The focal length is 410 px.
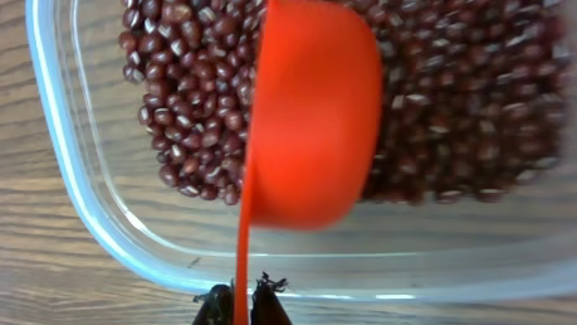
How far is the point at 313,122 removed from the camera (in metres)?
0.097

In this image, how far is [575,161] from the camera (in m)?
0.161

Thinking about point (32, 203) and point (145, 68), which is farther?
point (32, 203)

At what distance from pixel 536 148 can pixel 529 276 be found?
42 millimetres

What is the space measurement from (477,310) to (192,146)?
0.458 ft

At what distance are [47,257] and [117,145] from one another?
0.280 ft

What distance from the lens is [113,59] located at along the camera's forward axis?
0.595ft

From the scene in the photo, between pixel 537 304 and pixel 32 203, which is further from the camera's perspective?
pixel 32 203

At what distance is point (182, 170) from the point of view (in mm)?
145

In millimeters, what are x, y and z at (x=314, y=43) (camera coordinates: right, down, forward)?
(6, -29, 100)

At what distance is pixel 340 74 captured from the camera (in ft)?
0.330

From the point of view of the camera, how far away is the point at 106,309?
0.722 ft

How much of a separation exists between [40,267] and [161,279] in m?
0.149

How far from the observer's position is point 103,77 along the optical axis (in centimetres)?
18.5

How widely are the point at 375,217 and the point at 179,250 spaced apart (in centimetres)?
9.7

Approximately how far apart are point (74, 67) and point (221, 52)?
9.8cm

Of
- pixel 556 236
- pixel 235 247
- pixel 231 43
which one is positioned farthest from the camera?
pixel 235 247

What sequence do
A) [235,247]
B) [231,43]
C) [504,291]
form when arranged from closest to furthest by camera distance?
[504,291]
[231,43]
[235,247]

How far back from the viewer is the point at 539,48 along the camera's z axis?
125 millimetres

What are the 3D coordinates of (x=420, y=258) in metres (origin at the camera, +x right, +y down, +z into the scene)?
(0.056, 0.041, 0.181)

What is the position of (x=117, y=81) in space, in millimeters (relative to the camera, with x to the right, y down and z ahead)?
(-80, -38, 184)

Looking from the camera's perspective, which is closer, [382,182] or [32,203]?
[382,182]

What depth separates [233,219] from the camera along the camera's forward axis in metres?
0.192
